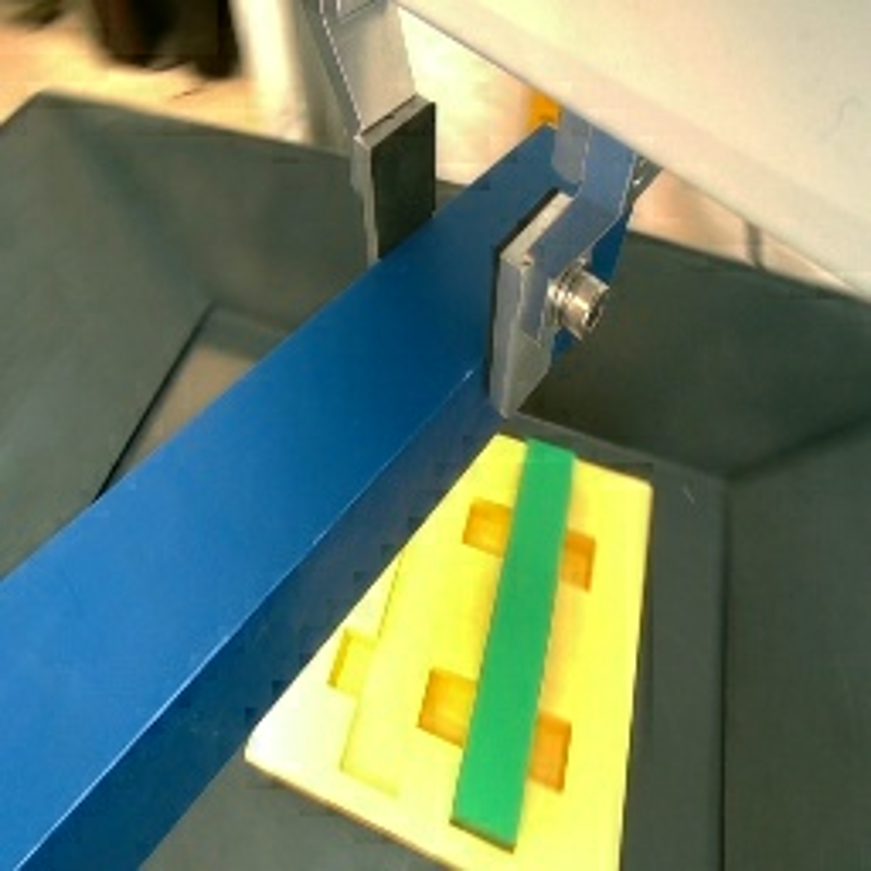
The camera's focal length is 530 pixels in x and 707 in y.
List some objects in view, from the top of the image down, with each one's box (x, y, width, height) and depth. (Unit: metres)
1. yellow board: [245, 436, 405, 435], 0.344 m
2. green strip: [453, 442, 122, 405], 0.298 m

